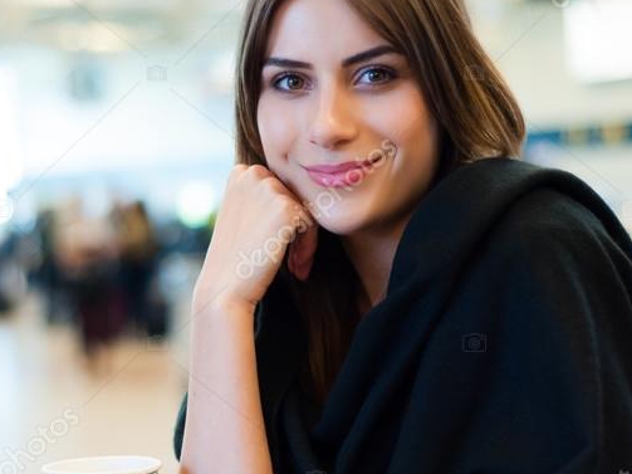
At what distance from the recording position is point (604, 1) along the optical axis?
15848mm

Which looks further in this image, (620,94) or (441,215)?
(620,94)

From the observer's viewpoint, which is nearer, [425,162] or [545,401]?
[545,401]

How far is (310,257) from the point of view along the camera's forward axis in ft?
5.23

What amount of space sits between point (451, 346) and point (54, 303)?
614 inches

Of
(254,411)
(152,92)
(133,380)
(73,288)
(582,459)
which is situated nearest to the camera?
(582,459)

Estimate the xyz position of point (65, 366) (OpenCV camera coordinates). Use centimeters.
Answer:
(-226, 117, 1110)

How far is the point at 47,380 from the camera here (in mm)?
9918

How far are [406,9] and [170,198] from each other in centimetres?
2353

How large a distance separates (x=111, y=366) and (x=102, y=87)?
41.2 feet

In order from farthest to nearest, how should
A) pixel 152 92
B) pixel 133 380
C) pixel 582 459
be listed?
pixel 152 92
pixel 133 380
pixel 582 459

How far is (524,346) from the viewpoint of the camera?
1.20 metres

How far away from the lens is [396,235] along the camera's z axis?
1548 millimetres

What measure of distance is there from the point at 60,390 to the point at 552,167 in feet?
27.0

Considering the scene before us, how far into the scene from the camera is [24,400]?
8572 mm

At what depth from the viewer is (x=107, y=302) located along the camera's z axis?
35.8 feet

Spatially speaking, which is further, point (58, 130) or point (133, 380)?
point (58, 130)

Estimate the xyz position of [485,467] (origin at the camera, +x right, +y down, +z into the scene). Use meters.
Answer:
(0.16, 0.22, 1.17)

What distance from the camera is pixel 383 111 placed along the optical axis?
55.4 inches

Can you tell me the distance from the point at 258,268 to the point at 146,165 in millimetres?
24276

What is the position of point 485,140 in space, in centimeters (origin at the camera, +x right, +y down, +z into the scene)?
(20, -11, 146)

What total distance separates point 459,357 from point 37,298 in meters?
21.2

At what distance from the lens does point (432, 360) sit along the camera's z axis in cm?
123
